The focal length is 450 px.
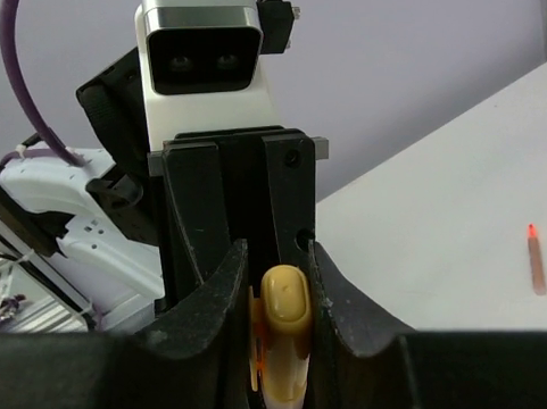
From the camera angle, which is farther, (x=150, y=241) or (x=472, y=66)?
(x=472, y=66)

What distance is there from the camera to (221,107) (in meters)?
0.191

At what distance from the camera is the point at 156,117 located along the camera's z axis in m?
0.186

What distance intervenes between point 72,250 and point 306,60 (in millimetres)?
452

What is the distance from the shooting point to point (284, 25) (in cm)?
17.5

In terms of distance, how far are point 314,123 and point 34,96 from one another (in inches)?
17.03

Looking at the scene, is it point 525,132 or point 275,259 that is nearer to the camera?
point 275,259

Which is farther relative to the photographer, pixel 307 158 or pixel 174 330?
pixel 307 158

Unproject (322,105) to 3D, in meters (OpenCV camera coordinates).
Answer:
(0.085, -0.173, 0.765)

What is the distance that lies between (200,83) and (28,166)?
0.311 meters

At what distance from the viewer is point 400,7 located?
0.724 metres

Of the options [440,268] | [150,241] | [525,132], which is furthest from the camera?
[525,132]

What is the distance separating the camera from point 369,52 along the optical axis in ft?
2.447

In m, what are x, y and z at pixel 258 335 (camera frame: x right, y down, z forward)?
(-0.004, 0.036, 0.123)

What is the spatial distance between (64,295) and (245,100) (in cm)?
66.2

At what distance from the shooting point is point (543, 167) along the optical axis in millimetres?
628

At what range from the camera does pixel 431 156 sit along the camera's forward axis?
2.456ft

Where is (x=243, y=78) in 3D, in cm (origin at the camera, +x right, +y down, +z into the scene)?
(-1.2, -5.2, 18.4)

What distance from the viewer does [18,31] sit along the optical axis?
0.559 m

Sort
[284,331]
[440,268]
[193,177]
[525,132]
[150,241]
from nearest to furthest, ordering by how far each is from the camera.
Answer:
[284,331], [193,177], [150,241], [440,268], [525,132]

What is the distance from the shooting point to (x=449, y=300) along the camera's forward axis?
538 millimetres

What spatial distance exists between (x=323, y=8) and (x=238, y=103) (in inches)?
22.17

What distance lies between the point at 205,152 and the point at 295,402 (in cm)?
9.3
